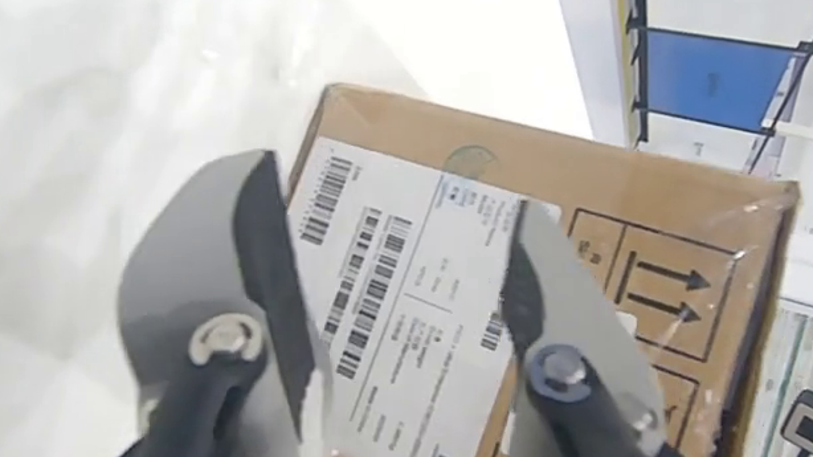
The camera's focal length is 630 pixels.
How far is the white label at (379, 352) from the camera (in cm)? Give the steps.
Actual size: about 9.9 cm
Endpoints: (352, 453), (431, 168)
Apparent size = sqrt((431 - 352)^2 + (453 - 168)^2) = 296 px
Distance from the camera = focal length * actual size / apparent size = 630 * 9.9 / 296 = 21.1 cm
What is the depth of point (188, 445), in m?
0.074
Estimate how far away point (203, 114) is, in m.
0.192
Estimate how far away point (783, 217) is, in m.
0.178
